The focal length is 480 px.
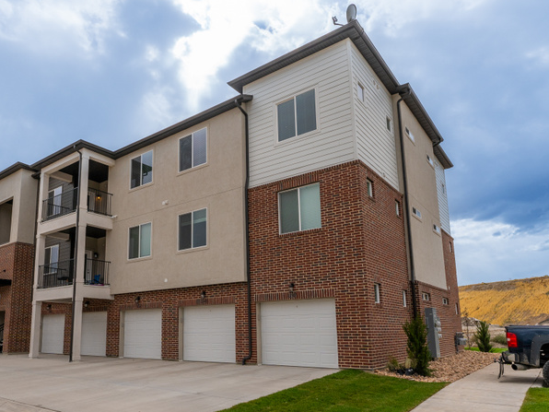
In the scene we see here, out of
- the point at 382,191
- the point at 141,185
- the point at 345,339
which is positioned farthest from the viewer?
the point at 141,185

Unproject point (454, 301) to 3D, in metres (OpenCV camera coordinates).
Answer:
(8.55, 4.58, 24.50)

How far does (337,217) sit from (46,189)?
15.5 m

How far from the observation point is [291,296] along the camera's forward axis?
14.9 m

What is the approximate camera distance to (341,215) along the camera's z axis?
14.3m

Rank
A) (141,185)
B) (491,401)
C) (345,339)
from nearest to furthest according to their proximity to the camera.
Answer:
(491,401) < (345,339) < (141,185)

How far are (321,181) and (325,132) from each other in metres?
1.56

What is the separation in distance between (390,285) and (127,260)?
424 inches

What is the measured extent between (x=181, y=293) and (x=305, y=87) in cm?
869

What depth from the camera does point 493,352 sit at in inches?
876

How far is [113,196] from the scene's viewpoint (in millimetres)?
21466

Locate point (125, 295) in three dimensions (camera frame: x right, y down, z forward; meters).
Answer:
(-6.34, 3.80, 19.98)

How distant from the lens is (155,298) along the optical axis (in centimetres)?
1879

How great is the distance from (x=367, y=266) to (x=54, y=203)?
683 inches

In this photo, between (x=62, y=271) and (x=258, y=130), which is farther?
(x=62, y=271)

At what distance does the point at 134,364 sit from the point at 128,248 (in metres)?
5.23

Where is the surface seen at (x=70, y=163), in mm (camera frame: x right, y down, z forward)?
(-9482, -1964, 21323)

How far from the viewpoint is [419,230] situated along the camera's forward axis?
19554mm

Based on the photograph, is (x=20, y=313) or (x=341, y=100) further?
(x=20, y=313)

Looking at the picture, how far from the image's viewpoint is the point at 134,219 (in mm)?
20130

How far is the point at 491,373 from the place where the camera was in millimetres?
14435

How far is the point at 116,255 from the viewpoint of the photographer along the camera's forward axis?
67.6 ft

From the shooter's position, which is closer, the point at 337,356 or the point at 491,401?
the point at 491,401
